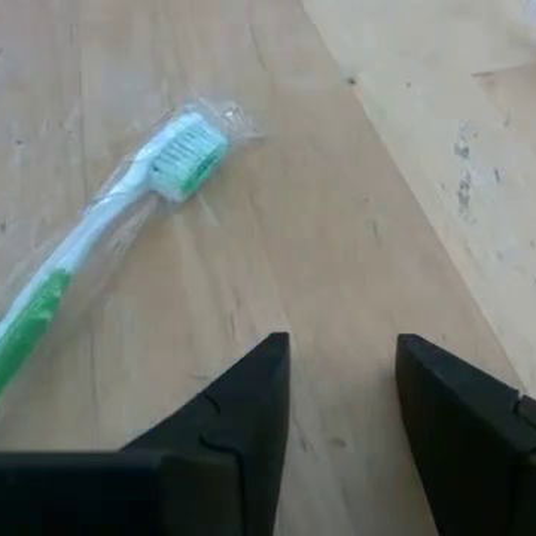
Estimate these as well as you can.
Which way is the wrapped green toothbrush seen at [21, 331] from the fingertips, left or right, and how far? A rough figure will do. 8 cm left
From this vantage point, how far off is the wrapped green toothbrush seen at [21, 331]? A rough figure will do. 11 cm
